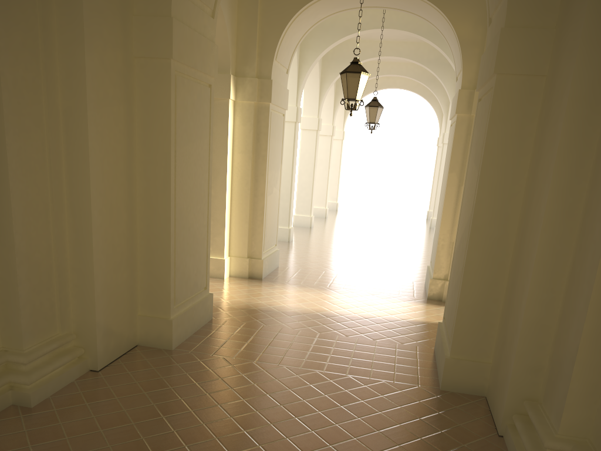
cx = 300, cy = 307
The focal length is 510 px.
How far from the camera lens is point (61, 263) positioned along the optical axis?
5.63m

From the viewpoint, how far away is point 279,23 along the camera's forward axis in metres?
9.76

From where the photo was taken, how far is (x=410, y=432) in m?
5.23

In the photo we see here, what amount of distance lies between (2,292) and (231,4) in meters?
7.10

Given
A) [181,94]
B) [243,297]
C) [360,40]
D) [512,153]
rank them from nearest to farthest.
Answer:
[512,153]
[181,94]
[243,297]
[360,40]

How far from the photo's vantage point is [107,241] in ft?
19.4

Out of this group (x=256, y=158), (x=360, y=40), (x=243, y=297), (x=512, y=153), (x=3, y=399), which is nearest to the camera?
(x=3, y=399)

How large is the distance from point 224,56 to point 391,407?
7463 mm

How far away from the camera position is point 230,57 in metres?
9.70

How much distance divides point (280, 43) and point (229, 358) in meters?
6.70

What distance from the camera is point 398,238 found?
61.8 feet

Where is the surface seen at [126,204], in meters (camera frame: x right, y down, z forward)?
(-2.11, -1.25, 6.22)

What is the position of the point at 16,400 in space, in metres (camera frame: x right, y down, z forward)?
(-2.85, 0.93, 5.16)

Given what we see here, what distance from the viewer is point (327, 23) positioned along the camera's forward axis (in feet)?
47.1

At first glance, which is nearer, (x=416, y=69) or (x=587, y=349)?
(x=587, y=349)

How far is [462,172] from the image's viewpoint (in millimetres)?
9813

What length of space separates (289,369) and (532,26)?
4584 mm

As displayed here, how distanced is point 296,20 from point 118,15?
17.3 feet

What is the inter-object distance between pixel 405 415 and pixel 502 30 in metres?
4.07

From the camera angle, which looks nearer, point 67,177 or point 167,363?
point 67,177

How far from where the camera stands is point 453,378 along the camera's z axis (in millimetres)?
6210

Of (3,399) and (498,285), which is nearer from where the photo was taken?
(3,399)

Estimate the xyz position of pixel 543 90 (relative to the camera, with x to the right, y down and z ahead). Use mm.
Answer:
(2488, -2216, 5256)
